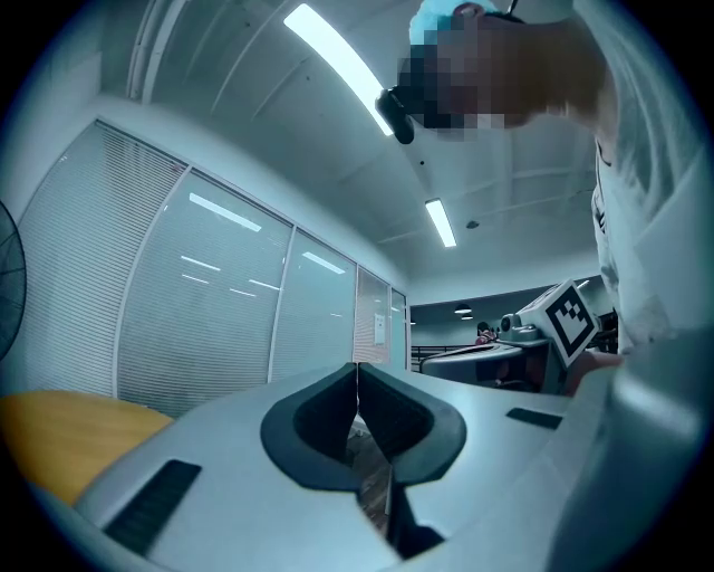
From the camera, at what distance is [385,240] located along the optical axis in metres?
2.862

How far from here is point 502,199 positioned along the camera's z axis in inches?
90.63

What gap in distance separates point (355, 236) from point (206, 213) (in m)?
1.861

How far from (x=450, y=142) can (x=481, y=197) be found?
3.995ft

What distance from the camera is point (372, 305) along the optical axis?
8.250ft

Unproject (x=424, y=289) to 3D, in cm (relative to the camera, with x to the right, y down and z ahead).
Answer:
(151.5, 10.0, 365.4)

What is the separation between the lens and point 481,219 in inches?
111.79

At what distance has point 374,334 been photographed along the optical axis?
246.2 cm

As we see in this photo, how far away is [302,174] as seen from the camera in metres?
1.751

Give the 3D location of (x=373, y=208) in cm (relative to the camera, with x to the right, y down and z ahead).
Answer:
(28.0, -135.7, 280.9)

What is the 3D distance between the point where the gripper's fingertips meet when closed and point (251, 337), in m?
1.351

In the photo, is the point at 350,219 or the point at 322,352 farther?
the point at 350,219

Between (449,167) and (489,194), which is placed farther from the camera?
(489,194)

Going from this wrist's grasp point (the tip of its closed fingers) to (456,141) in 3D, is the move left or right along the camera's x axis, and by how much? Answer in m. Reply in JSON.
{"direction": "right", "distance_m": 1.331}

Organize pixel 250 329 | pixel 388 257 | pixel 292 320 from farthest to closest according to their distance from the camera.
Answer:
pixel 388 257 → pixel 292 320 → pixel 250 329

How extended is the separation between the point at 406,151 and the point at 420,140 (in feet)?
0.776

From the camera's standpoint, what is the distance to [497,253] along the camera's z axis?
2.971 metres

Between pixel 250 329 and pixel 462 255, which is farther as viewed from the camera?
pixel 462 255

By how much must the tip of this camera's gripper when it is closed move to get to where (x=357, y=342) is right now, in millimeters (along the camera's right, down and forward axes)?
(-4, 682, 2005)

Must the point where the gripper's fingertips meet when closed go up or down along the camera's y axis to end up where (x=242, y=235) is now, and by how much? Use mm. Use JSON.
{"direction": "up", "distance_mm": 454}

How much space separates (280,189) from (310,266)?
0.854m

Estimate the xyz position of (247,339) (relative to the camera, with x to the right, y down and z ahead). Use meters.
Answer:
(-0.823, 0.401, 1.105)

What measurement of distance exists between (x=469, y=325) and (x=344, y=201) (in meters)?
6.371

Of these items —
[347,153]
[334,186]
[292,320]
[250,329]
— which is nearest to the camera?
[250,329]

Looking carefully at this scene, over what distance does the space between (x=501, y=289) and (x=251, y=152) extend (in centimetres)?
448.6

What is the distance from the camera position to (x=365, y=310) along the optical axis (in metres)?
2.363

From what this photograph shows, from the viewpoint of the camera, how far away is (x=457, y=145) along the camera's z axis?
1719 millimetres
